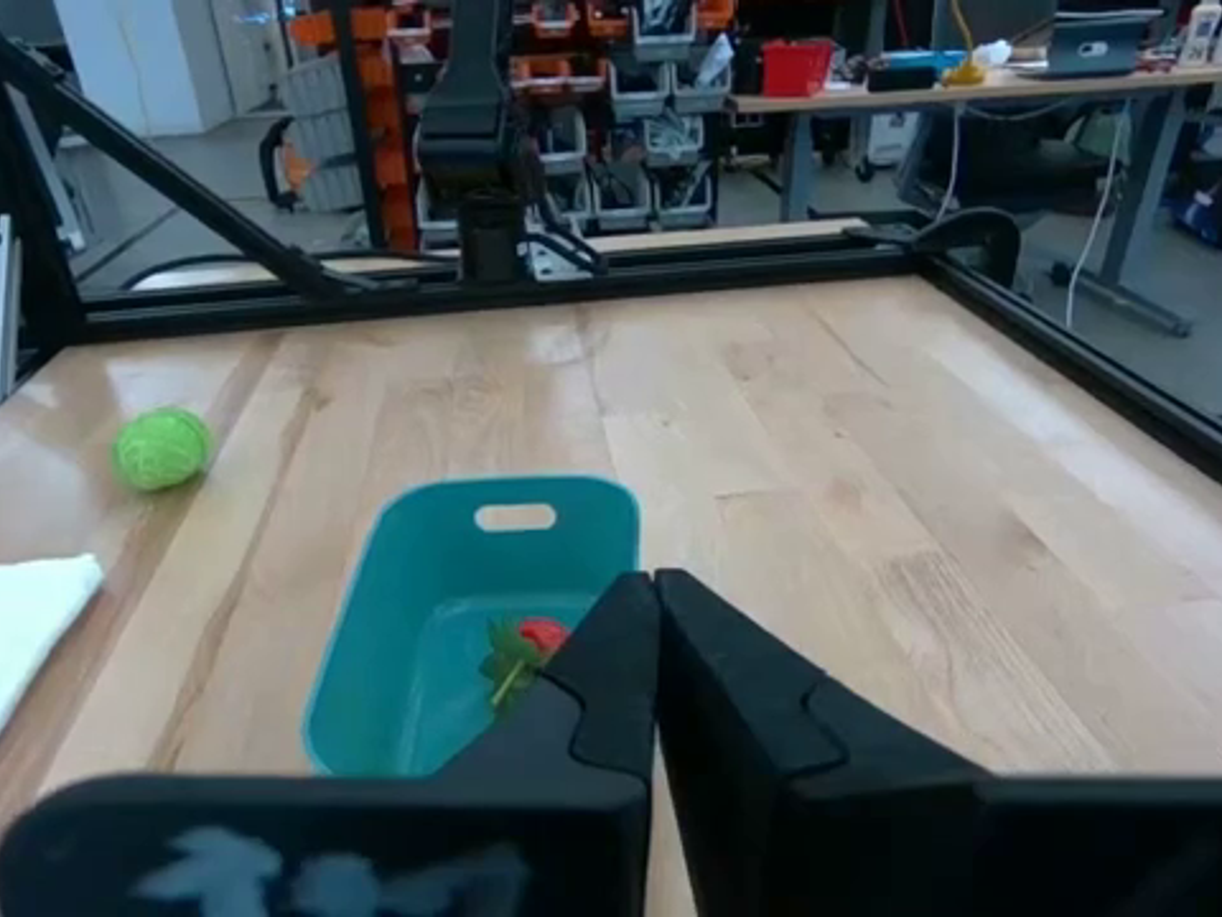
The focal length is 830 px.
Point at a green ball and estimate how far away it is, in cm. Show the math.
Position in the image: (161, 447)
Edge pixels: (150, 414), (173, 484)
Size in pixels = sqrt((173 - 150)^2 + (484 - 414)^2) = 74 px
Real size ≈ 4.2 cm
Depth = focal length * real size / size in pixels = 830 * 4.2 / 74 = 47.1 cm
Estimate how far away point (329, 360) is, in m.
0.626
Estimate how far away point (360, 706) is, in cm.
28.0
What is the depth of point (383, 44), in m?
2.222
